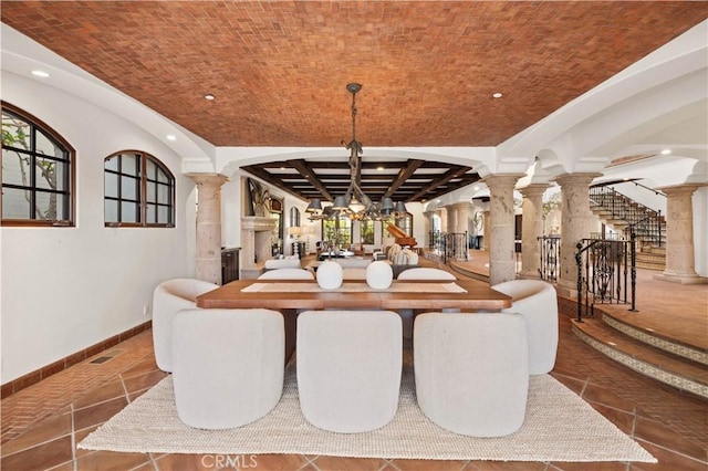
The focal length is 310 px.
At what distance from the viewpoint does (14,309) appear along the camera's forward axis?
2.64 metres

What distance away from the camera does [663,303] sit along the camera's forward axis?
4562 millimetres

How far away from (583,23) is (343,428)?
2990mm

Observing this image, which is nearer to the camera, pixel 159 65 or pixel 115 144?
pixel 159 65

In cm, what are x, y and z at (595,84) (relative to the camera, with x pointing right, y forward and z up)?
(218, 283, 136)

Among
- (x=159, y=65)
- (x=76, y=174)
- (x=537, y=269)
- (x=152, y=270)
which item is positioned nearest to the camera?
(x=159, y=65)

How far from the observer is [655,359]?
9.73 feet

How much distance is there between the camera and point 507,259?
4988 mm

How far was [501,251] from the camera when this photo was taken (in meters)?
4.98

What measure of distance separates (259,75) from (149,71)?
88 centimetres

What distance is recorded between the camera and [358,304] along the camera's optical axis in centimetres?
239

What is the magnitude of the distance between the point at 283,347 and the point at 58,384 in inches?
90.4

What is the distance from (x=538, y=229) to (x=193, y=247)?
696 cm

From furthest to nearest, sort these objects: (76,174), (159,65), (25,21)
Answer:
1. (76,174)
2. (159,65)
3. (25,21)

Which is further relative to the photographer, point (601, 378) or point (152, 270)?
point (152, 270)

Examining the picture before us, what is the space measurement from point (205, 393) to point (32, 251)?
7.26 ft

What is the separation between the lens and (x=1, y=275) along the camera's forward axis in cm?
254

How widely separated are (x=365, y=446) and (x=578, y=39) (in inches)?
119

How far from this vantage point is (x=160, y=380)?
280 cm

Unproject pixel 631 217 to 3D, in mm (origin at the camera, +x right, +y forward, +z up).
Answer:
(9017, 10219, 594)

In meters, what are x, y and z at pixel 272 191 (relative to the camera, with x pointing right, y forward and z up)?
(-2.98, 11.52, 1.60)

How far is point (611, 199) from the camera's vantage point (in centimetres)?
1075
